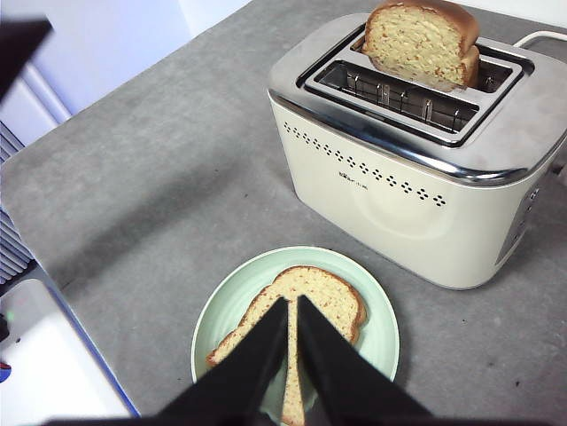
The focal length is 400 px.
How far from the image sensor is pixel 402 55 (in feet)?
1.185

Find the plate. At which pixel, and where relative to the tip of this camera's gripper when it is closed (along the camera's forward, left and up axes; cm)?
(382, 334), offset (26.7, -8.8, -9.0)

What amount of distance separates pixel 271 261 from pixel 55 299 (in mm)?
287

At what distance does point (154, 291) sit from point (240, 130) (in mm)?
283

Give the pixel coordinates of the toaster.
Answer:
[399, 191]

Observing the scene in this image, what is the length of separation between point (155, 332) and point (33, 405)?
5.91 inches

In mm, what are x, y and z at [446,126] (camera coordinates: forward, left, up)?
(340, -132, 72)

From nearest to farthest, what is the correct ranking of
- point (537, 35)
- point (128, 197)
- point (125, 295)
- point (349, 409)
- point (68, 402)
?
point (349, 409)
point (68, 402)
point (125, 295)
point (128, 197)
point (537, 35)

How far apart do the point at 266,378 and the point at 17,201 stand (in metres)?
0.690

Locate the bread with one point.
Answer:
[329, 297]

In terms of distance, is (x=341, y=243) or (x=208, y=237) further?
(x=208, y=237)

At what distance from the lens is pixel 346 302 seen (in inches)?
15.78

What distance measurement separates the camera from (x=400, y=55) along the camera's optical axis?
0.362 meters

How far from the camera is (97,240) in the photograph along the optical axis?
0.543 meters

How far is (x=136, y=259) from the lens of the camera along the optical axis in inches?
20.12

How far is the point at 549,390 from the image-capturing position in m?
0.341

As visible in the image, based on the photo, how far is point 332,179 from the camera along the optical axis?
39.1 cm

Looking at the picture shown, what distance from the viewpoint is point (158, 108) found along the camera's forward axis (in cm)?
70.7

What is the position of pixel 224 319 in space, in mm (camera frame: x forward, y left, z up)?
(430, 71, -115)

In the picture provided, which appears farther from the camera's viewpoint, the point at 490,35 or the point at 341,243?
the point at 490,35
